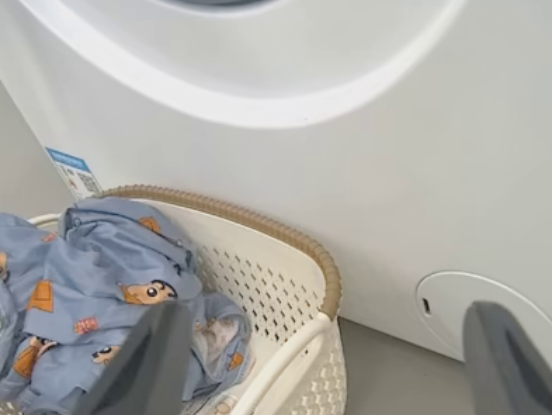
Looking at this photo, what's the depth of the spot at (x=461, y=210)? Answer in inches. approx. 15.1 in
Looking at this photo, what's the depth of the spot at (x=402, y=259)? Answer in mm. approx. 452 mm
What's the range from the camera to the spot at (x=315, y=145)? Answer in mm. approx. 422 mm
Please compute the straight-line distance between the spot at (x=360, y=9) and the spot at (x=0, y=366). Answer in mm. approx. 363 mm
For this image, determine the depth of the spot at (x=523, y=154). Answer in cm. approx. 33.0 cm
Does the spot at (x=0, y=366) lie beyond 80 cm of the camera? no
